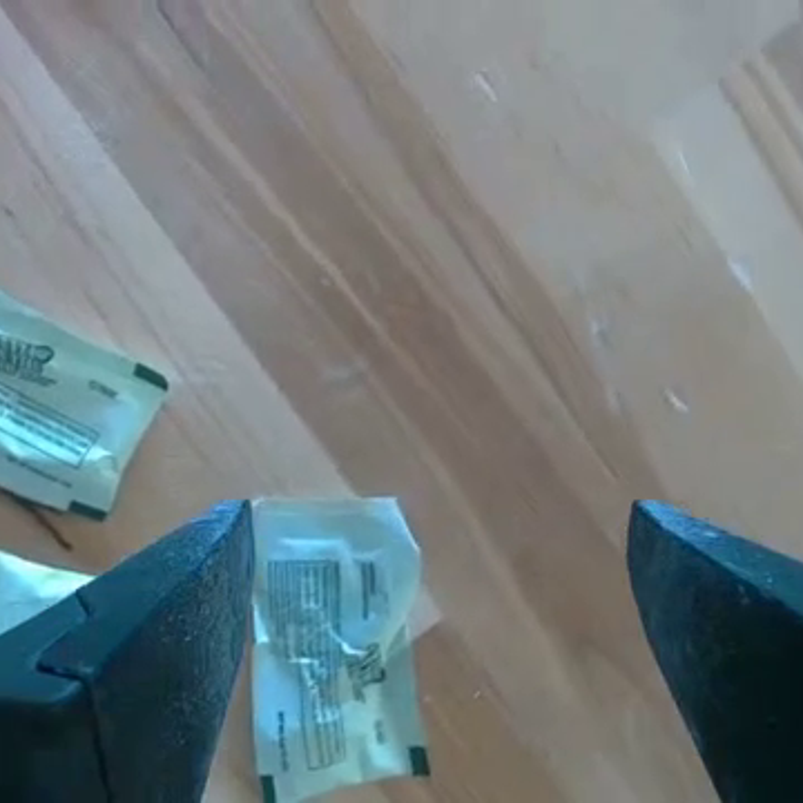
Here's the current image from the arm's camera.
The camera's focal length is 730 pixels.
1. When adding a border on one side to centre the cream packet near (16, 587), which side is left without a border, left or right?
right
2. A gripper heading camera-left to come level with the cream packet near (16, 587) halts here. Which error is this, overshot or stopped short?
stopped short
